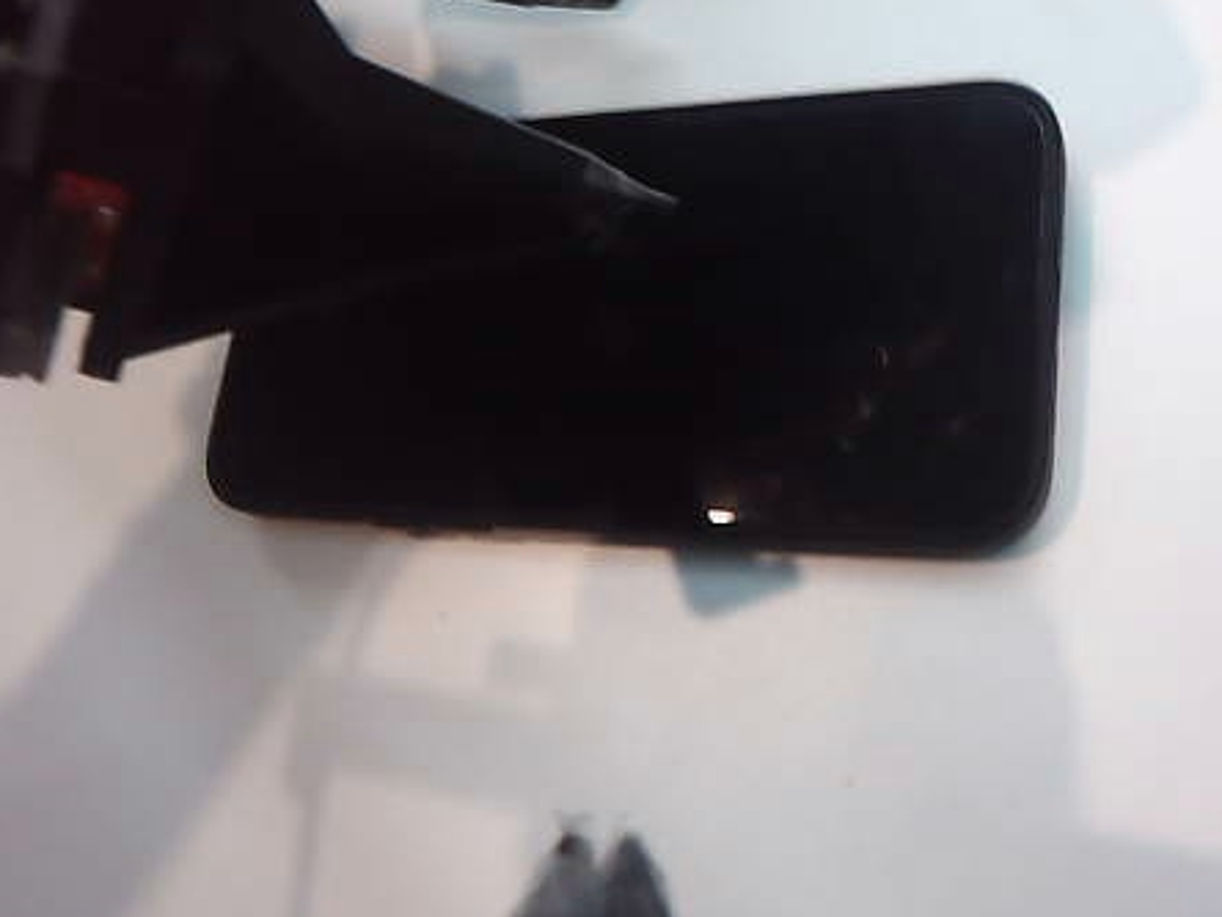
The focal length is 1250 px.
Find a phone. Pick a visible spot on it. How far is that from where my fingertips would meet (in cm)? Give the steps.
Where the fingertips would meet: pixel (592, 852), depth ≈ 9.6 cm
Phone: pixel (807, 362), depth ≈ 20.8 cm
Ahead = object depth - fingertip depth = 20.8 - 9.6 = 11.2 cm
Right of the fingertips ≈ 2.5 cm
Down from the fingertips ≈ -3.8 cm
Straight-line distance = √(ahead² + right² + down²) = √(11.2² + 2.5² + (-3.8)²) = 12.1 cm
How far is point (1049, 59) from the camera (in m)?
0.215
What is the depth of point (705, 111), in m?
0.232
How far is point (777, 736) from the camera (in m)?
0.199
